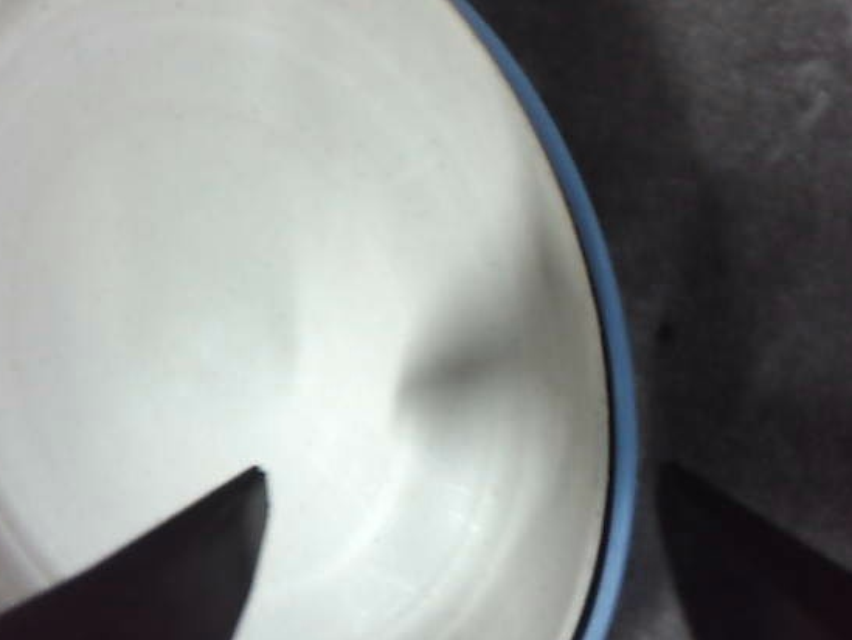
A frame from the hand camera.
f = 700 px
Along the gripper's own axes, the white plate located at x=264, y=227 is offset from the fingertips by 5 cm to the left, 3 cm up and 5 cm forward.
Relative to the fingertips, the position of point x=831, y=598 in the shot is lower.
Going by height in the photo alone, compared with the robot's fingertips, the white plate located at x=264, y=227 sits higher.
